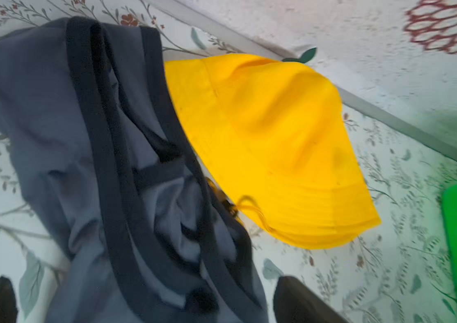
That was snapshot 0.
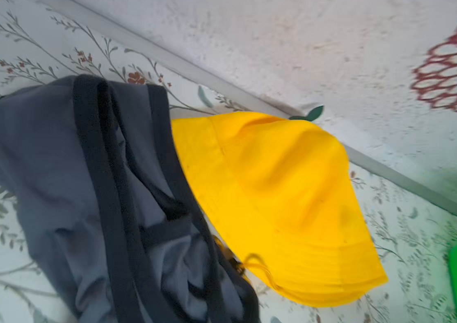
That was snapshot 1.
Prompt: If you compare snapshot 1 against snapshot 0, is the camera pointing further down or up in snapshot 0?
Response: Down.

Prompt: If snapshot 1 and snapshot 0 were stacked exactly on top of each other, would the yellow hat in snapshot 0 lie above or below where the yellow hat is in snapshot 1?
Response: Above.

